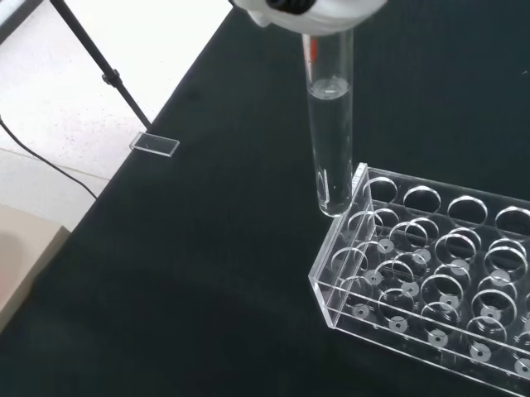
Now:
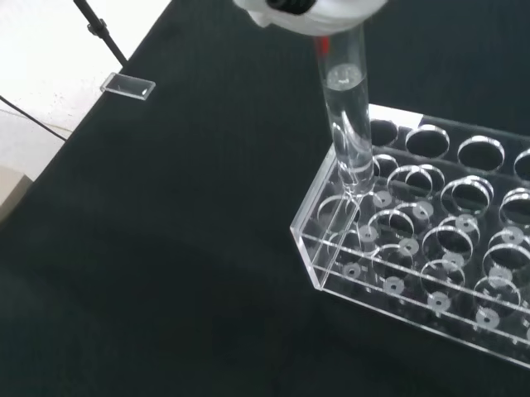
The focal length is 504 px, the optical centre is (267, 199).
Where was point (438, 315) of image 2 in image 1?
[438, 350]
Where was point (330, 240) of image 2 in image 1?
[341, 285]
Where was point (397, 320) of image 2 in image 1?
[402, 355]
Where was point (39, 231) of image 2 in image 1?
[78, 277]
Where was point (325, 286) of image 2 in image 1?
[338, 325]
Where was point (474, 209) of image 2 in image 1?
[465, 256]
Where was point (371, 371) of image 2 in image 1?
out of view
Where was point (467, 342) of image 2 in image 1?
[464, 375]
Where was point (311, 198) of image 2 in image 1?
[325, 250]
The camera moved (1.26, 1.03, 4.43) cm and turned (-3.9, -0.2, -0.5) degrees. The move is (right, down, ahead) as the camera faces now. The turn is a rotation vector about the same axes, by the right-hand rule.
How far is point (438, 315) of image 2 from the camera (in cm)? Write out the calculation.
Match in image 1: (438, 350)
Lens distortion: small
Without the rotation = (438, 350) rotated by (3.9, 0.2, 0.5) degrees = (436, 315)
Disparity in x = 436 - 438 = -2 px, too small to triangulate
Estimated depth ≈ 26.4 cm
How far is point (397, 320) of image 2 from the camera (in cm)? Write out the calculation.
Match in image 1: (402, 355)
Lens distortion: small
Without the rotation = (402, 355) rotated by (3.9, 0.2, 0.5) degrees = (400, 319)
Disparity in x = 400 - 397 = 3 px, too small to triangulate
Estimated depth ≈ 26.9 cm
